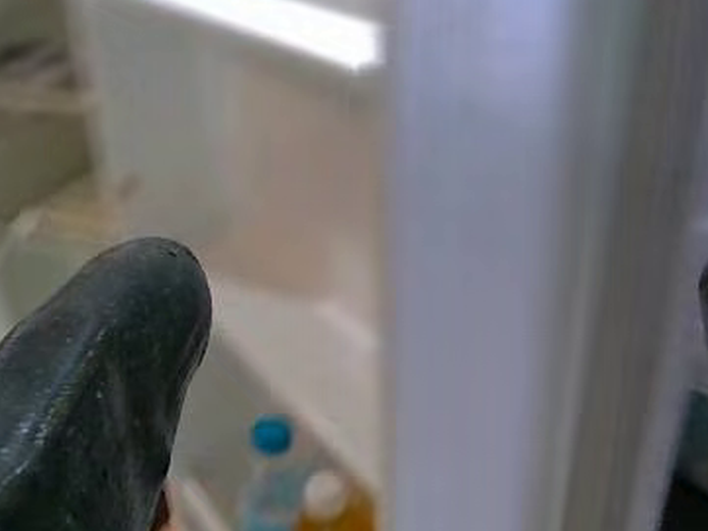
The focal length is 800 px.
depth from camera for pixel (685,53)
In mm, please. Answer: Roughly 238 millimeters
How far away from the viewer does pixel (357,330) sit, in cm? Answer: Roughly 47.3 centimeters
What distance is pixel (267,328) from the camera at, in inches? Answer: Roughly 19.7 inches
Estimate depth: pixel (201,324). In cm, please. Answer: Roughly 9.9 centimeters
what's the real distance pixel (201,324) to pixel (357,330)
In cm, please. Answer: Roughly 37.6 centimeters
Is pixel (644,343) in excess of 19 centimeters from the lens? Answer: Yes
